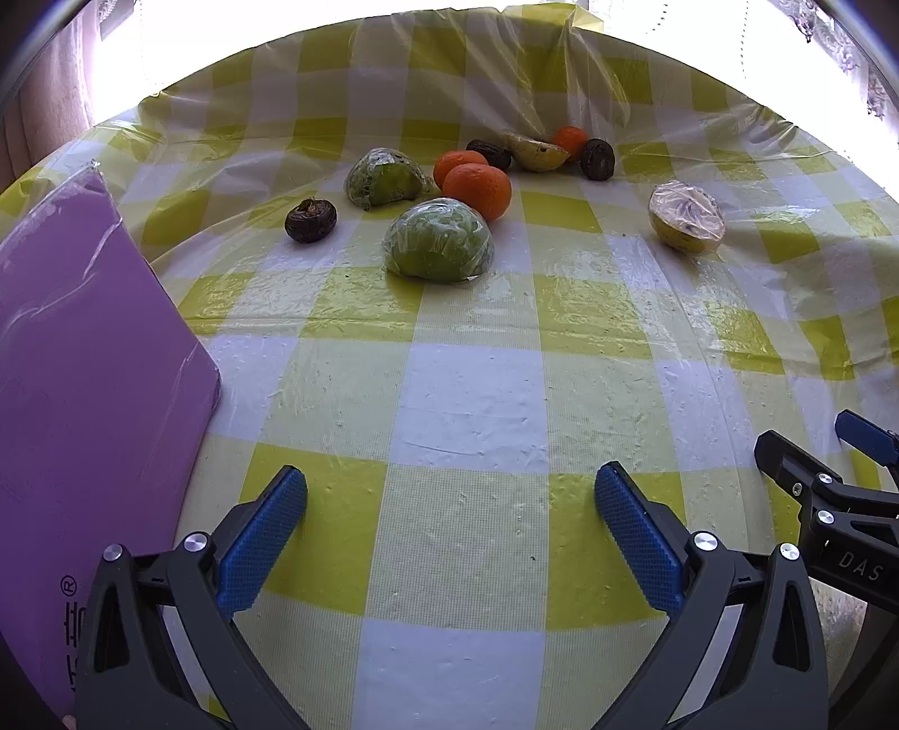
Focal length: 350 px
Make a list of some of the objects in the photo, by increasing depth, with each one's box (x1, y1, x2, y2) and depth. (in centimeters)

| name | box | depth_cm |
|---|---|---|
| green plastic-wrapped fruit | [383, 198, 493, 282] | 16.0 |
| green plastic-wrapped fruit | [648, 180, 725, 254] | 18.7 |
| dark brown dried fruit | [284, 198, 337, 244] | 19.6 |
| green plastic-wrapped fruit | [344, 148, 428, 210] | 21.7 |
| dark brown dried fruit | [466, 139, 512, 171] | 25.7 |
| dark brown dried fruit | [580, 138, 615, 181] | 25.8 |

